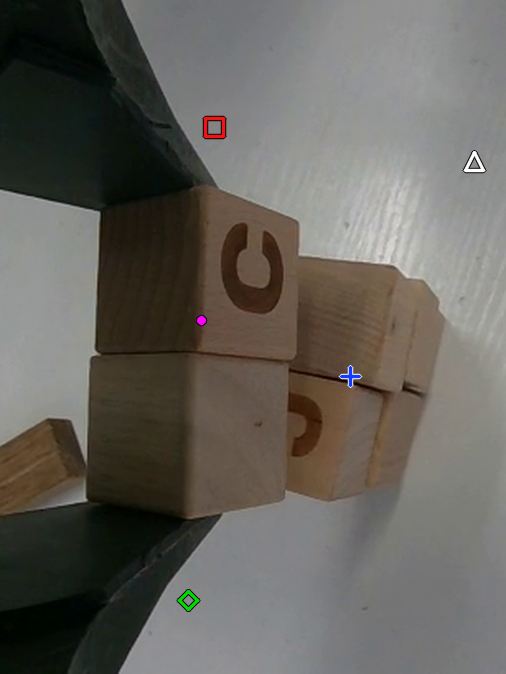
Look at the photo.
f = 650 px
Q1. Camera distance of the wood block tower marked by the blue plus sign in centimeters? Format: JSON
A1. {"answer_cm": 15.9}

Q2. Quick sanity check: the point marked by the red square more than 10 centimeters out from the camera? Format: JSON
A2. {"answer": true}

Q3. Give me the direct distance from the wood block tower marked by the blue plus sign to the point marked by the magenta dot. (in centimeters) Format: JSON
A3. {"answer_cm": 5.3}

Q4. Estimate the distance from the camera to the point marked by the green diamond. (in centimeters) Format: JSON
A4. {"answer_cm": 26.6}

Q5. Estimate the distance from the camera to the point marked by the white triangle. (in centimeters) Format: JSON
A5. {"answer_cm": 24.4}

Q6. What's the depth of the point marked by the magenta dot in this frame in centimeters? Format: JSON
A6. {"answer_cm": 12.0}

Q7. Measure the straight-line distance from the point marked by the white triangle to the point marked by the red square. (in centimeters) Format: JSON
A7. {"answer_cm": 11.6}

